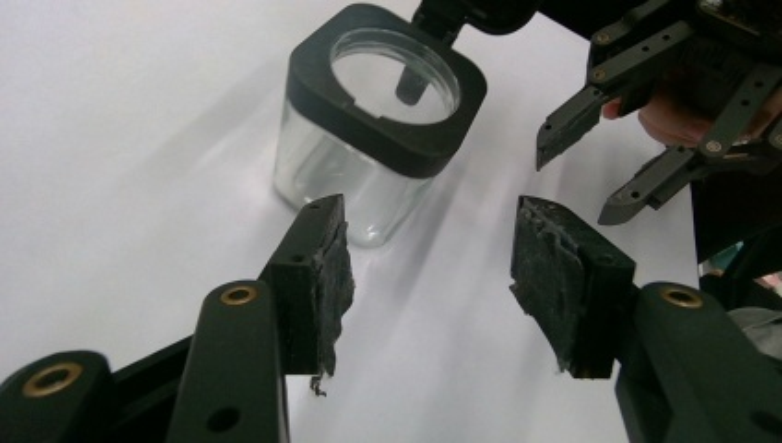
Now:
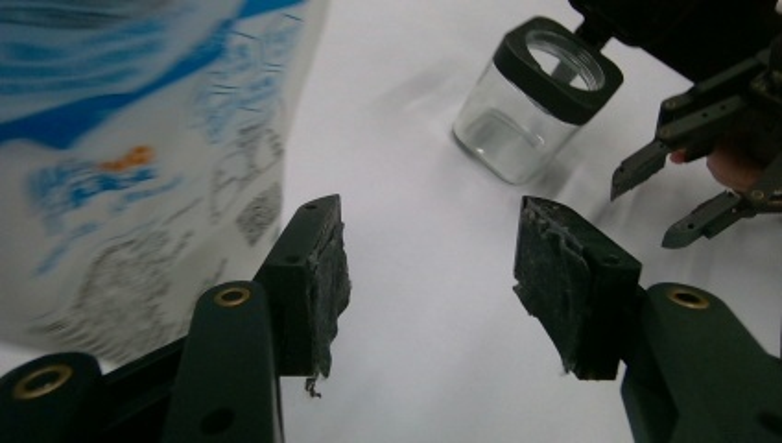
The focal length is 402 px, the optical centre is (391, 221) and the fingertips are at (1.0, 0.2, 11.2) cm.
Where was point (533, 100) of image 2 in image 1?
[359, 150]
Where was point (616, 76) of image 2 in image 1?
[476, 84]
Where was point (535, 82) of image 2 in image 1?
[351, 126]
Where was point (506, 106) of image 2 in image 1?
[334, 149]
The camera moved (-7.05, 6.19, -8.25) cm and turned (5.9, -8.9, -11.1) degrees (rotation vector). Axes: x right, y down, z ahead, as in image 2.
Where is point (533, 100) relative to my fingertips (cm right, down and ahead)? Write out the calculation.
In image 1: (359, 150)
Lens distortion: small
With the camera's turn undone = (359, 150) rotated by (-5.9, 8.9, 11.1) degrees = (431, 193)
Disparity in x = 431 - 533 = -102 px
Pixels from centre = 431 - 391 = 40 px
Depth = (focal length * move right - pixels from centre * move ahead) / disparity = (402 * (-7.05) - 40 * (-8.25)) / (-102) = (-2834.1 - (-330)) / (-102) = -2504.1 / (-102) = 24.6 cm
Right of the camera = (x - centre x) * depth / focal length = (533 - 391) * 24.6 / 402 = 8.7 cm
Down from the camera = (y - centre y) * depth / focal length = (100 - 221) * 24.6 / 402 = -7.4 cm
From the fingertips = (right, down, depth) - fingertips = (8.7, -7.4, 24.6) - (1.0, 0.2, 11.2) = (7.7, -7.6, 13.4) cm
Is that point where the fingertips would close? no
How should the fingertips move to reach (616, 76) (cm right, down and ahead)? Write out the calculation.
In image 1: (476, 84)
Lens distortion: small
With the camera's turn undone = (476, 84) rotated by (-5.9, 8.9, 11.1) degrees = (562, 148)
Disparity in y = 148 - 76 = 72 px
Pixels from centre = 148 - 221 = -73 px
Depth = (focal length * move down - pixels from centre * move ahead) / disparity = (402 * 6.19 - (-73) * (-8.25)) / 72 = (2488.38 - 602.25) / 72 = 1886.13 / 72 = 26.2 cm
Right of the camera: about 14.9 cm
Down from the camera: about -9.6 cm
From the fingertips = (right, down, depth) - fingertips = (14.9, -9.6, 26.2) - (1.0, 0.2, 11.2) = (13.9, -9.8, 15.0) cm
Is that point where the fingertips would close? no
